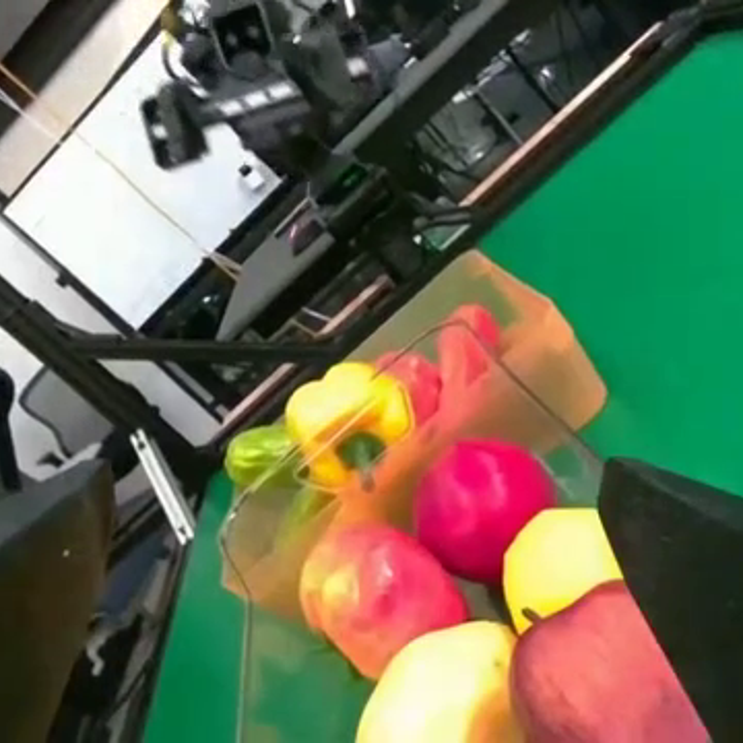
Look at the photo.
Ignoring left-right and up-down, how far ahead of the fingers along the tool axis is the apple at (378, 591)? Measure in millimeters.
The approach-axis offset between the TCP and the apple at (378, 591) is 143 millimeters.

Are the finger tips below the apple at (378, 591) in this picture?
No.

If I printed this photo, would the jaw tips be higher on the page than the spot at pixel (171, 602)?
Yes.

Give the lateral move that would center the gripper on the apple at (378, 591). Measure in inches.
To line the gripper up with the apple at (378, 591), it needs to move 0.8 inches right.

